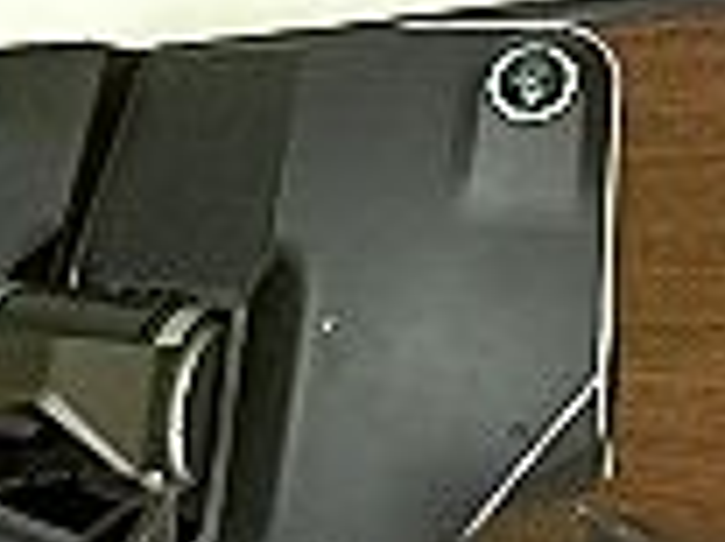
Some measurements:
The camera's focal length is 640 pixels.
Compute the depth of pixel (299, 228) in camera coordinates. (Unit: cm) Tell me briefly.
Around 46.5 centimeters.
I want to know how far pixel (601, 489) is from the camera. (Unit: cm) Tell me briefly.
44.1 centimeters from the camera.
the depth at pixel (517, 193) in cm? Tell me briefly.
44.4 centimeters, roughly.
